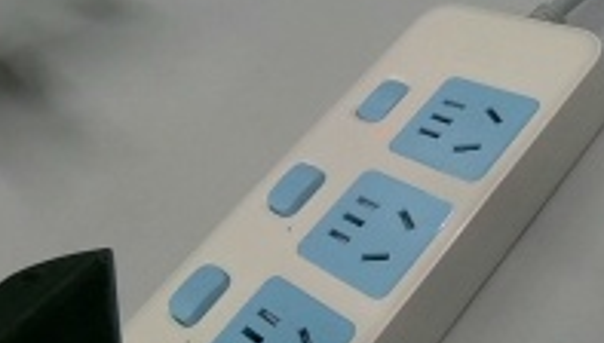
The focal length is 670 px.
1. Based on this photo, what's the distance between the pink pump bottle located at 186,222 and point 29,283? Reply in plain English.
The camera can't see the pink pump bottle from here.
2. Depth check: is point 50,182 in front of point 323,228 from the camera's point of view? (yes/no)
No
3. Depth reading at point 354,148? Reply in plain English.
The depth is 8.1 in.
4. Where in the image do you see the strip, and how far from the camera (in inches)?
381,234, 7.0 in
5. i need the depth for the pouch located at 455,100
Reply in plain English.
I'd need a view that shows the pouch, and this one doesn't.
